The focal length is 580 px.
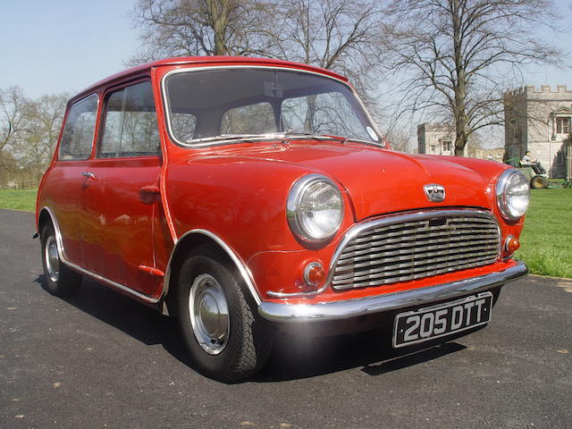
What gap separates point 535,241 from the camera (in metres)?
8.29

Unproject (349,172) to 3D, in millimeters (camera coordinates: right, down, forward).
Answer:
(301, -203, 2779)

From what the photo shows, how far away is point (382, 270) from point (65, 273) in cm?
312

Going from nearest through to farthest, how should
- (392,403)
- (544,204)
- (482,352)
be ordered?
(392,403) → (482,352) → (544,204)

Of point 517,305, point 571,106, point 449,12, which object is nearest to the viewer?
point 517,305

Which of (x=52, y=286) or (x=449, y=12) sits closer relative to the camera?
(x=52, y=286)

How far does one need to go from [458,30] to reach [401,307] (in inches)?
895

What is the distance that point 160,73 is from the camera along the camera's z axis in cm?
359

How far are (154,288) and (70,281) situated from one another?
6.07 feet

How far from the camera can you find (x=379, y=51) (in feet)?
69.1

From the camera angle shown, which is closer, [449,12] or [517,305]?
[517,305]

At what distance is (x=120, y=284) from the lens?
3732 mm

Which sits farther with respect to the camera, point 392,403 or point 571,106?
point 571,106

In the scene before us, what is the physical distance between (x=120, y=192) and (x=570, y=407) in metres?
2.72

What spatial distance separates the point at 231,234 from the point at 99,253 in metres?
1.60

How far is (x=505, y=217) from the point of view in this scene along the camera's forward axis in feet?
10.7

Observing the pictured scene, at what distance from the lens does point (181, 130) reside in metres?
3.54

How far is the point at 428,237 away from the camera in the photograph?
2.84 metres

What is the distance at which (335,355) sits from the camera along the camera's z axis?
330 cm

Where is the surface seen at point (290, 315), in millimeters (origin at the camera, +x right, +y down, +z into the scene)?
(21, 432, 2477)

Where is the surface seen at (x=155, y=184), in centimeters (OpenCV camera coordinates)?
(-74, -17, 331)

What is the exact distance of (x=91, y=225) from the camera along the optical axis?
4.02 meters

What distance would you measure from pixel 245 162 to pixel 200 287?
2.29 feet
